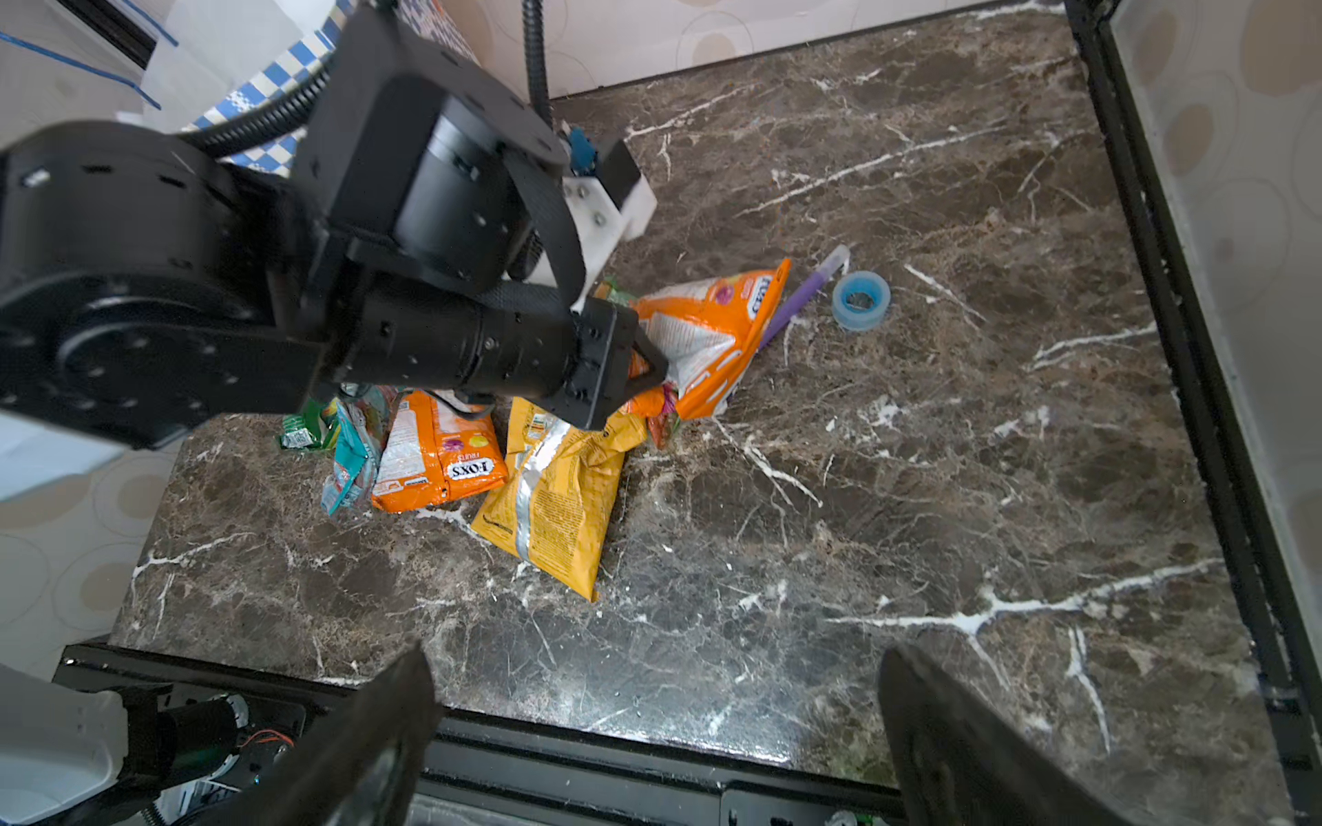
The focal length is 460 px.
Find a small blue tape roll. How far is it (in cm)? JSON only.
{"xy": [861, 282], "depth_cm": 43.5}
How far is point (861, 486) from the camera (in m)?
0.395
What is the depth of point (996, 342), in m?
0.402
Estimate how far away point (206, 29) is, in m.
0.416
